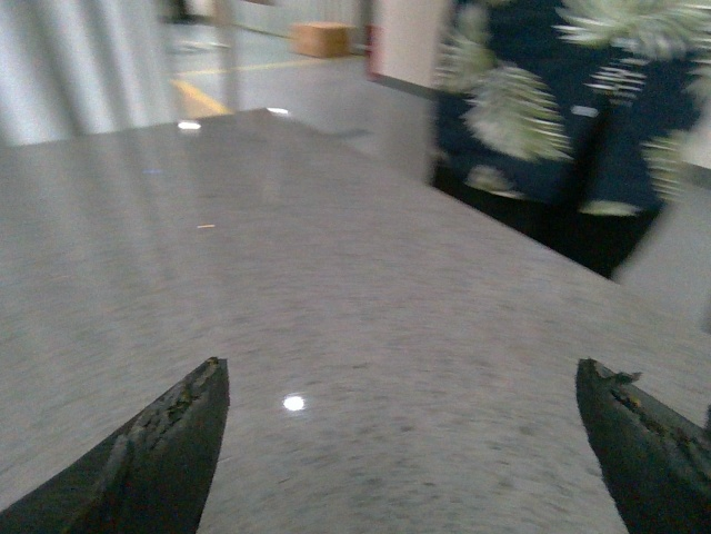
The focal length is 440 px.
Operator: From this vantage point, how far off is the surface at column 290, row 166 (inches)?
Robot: The camera is 21.0 in from the surface at column 290, row 166.
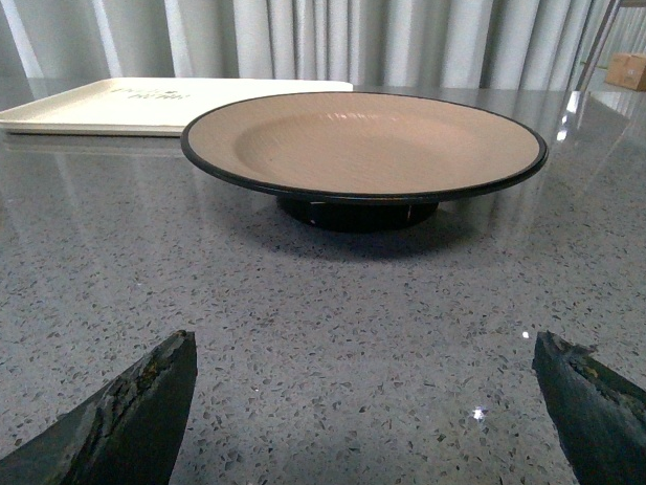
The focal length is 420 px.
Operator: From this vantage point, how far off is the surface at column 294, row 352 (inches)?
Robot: The camera is 6.5 in from the surface at column 294, row 352.
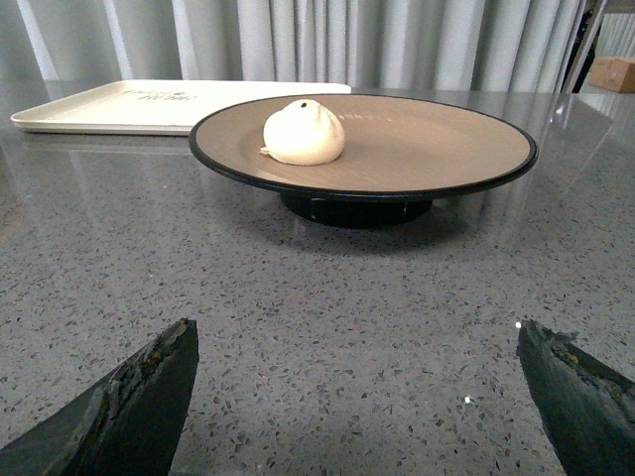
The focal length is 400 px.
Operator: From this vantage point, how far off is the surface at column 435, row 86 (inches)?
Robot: The camera is 28.3 in from the surface at column 435, row 86.
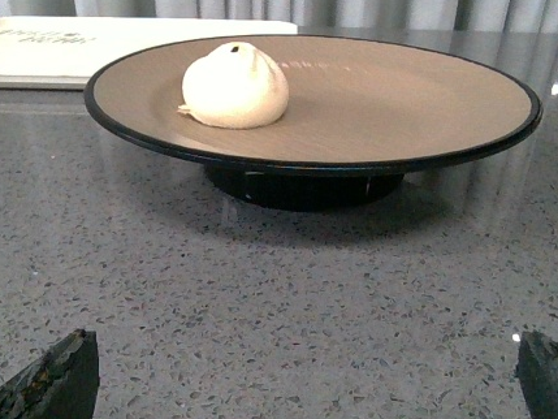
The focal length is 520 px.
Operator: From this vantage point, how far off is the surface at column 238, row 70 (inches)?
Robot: The camera is 10.4 in from the surface at column 238, row 70.
